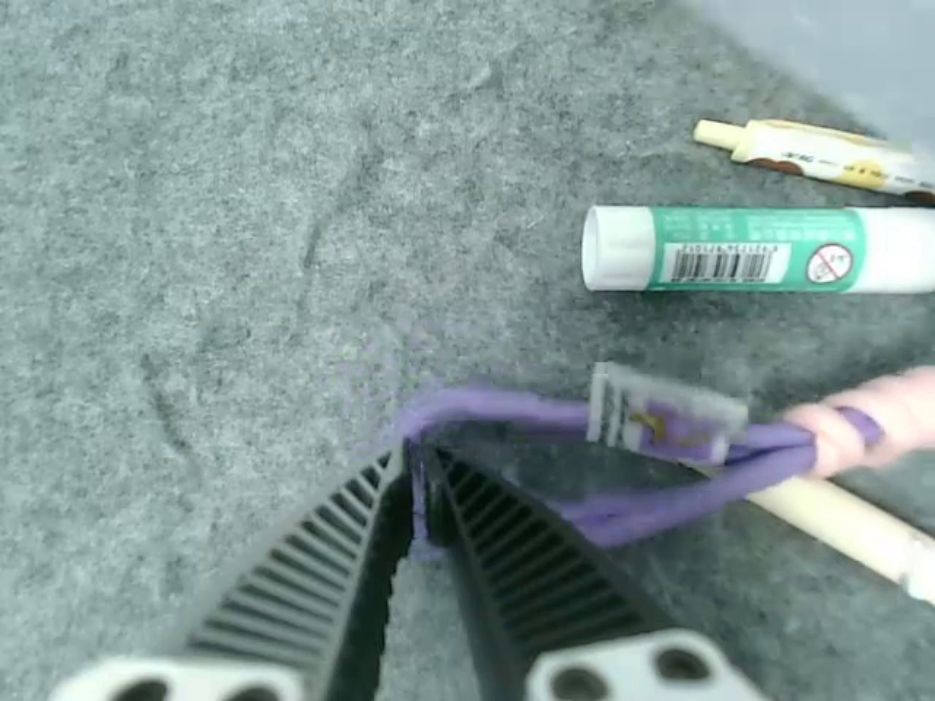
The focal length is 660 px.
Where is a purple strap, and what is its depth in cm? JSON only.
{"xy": [495, 418], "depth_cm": 15.5}
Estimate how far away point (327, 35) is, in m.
0.188
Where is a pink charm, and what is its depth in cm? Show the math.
Location: (893, 418)
Opposite edges: (857, 387), (884, 465)
Span in pixels = sqrt((884 - 857)^2 + (465 - 387)^2) = 83 px
True span ≈ 1.7 cm
Distance from the camera = focal length * true span / span in pixels = 660 * 1.7 / 83 = 13.5 cm
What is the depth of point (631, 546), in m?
0.148
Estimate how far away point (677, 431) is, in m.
0.139
